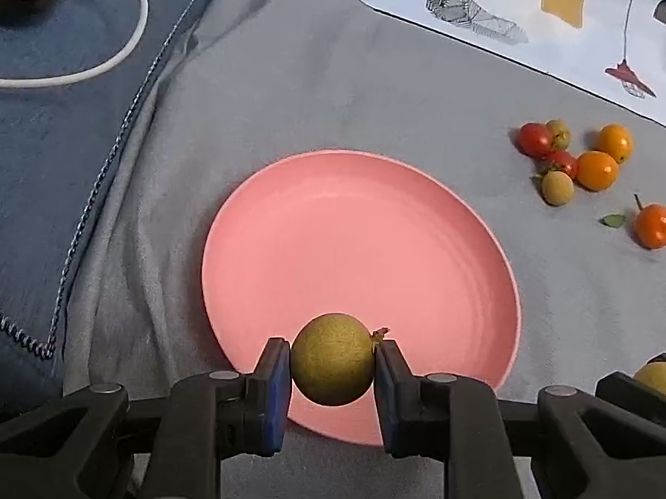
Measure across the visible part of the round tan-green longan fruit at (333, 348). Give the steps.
Actual size ≈ 2.5 cm
Opposite edges: (324, 406), (340, 313)
Size in the image = √((340 − 324)² + (406 − 313)²) = 94 px
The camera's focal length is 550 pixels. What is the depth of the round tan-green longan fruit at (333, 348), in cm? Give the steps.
Depth = focal length × actual size / size in the image = 550 × 2.5 / 94 = 14.6 cm
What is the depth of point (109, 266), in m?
0.284
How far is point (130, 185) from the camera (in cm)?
31.1
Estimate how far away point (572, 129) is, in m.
0.508
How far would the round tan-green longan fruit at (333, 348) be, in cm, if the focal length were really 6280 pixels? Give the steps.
Depth = focal length × actual size / size in the image = 6280 × 2.5 / 94 = 167.0 cm
